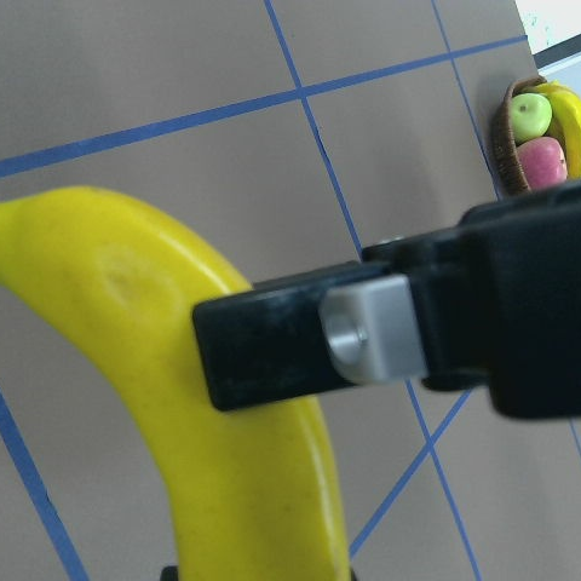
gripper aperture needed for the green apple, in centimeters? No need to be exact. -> That'd be about 6 centimetres.
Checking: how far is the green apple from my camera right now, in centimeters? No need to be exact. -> Its depth is about 85 centimetres.
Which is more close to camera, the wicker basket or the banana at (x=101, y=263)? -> That's the banana.
